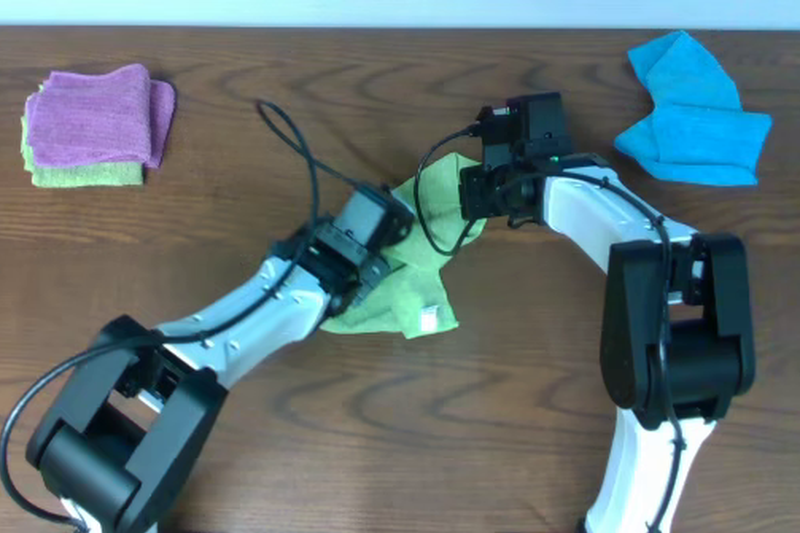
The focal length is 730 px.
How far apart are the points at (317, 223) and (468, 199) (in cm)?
20.0
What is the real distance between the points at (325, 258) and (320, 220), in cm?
16.4
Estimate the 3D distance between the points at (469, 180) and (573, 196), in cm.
23.3
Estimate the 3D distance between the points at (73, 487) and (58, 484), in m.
0.017
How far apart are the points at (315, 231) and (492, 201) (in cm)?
22.6
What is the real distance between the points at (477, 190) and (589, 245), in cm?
26.5
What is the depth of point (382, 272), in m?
0.819
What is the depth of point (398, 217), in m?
0.705
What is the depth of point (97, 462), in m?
0.467
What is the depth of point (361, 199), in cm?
68.2
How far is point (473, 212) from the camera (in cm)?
89.1
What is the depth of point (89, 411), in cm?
46.6
